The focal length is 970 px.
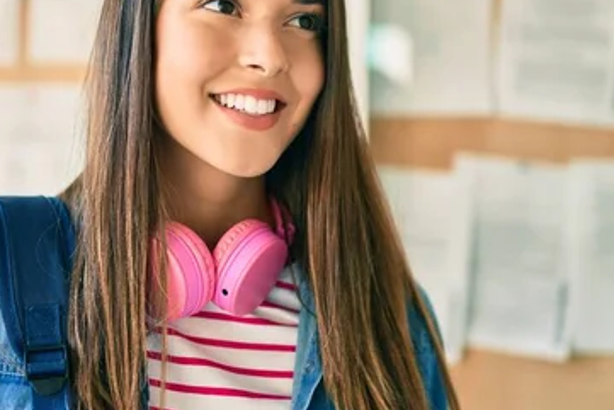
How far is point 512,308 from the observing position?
1835mm

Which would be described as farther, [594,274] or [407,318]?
[594,274]

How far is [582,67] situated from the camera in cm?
181

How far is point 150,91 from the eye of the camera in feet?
3.47

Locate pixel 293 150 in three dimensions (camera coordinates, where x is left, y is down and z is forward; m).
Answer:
(0.02, -0.07, 1.24)

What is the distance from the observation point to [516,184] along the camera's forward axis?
1.83m

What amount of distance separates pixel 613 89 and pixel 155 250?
1.07 meters

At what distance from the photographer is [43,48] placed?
194 centimetres

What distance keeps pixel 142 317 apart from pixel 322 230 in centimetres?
26

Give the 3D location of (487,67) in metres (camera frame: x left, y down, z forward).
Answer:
(-0.34, -0.26, 1.83)

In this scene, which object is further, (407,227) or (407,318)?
(407,227)

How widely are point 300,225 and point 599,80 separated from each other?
84 centimetres

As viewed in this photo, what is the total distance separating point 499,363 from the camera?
1844mm

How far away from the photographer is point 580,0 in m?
1.81

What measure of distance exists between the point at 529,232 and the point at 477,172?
15 cm

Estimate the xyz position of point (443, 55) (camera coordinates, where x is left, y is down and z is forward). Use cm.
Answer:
(-26, -28, 184)

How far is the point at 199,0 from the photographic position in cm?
104

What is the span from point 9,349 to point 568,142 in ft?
3.85

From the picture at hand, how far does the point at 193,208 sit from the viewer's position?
1.16m

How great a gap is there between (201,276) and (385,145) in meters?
0.86
